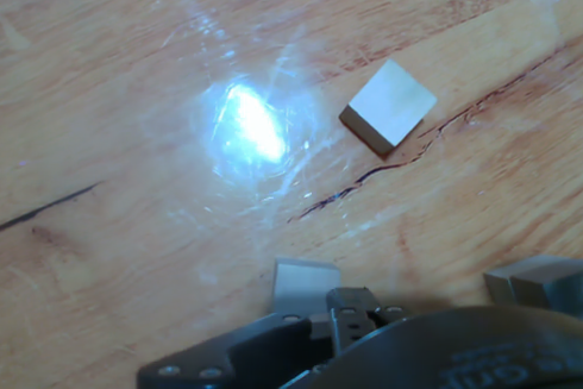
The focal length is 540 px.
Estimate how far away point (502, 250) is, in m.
0.27
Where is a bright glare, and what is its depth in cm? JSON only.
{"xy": [258, 131], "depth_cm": 27.9}
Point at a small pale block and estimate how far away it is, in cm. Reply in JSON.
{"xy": [390, 105], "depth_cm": 24.9}
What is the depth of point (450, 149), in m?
0.28
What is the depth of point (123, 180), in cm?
27.8
